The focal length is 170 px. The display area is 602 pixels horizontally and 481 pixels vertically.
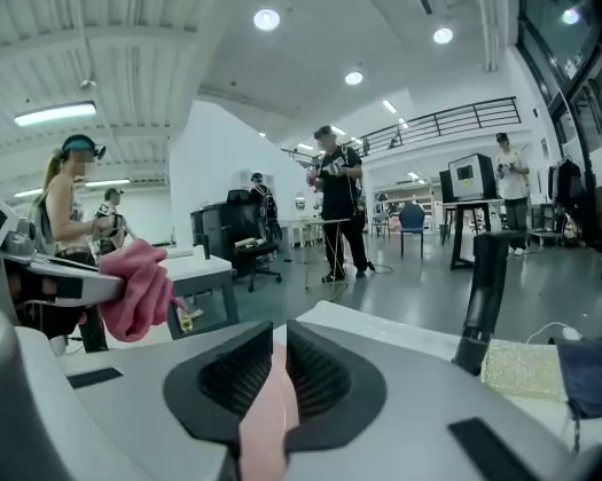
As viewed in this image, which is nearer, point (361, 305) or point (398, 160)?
point (361, 305)

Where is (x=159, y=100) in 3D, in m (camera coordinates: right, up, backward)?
(-1.848, 1.921, -1.485)

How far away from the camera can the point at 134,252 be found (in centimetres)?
15.4

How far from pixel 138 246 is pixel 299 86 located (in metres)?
7.01

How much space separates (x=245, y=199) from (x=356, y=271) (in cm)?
169.4

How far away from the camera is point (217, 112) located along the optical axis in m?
2.91

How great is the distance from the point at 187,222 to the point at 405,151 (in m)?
6.13

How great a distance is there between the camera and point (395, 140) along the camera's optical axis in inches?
196.80

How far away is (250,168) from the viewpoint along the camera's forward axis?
11.529 feet

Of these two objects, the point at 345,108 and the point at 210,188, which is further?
the point at 345,108

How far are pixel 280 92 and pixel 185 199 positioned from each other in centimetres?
542.9

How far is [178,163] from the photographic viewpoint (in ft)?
7.05

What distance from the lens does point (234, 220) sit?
2065 millimetres

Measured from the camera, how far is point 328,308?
38.8 cm

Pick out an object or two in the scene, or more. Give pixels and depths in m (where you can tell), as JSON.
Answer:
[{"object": "pink strip", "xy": [266, 427]}, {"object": "cloth", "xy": [139, 285], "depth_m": 0.138}]

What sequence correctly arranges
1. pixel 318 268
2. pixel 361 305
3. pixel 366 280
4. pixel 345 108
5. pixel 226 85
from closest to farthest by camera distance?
pixel 361 305, pixel 366 280, pixel 318 268, pixel 226 85, pixel 345 108

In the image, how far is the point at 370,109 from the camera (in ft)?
16.72

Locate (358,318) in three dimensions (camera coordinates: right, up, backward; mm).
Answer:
(119, -160, -335)
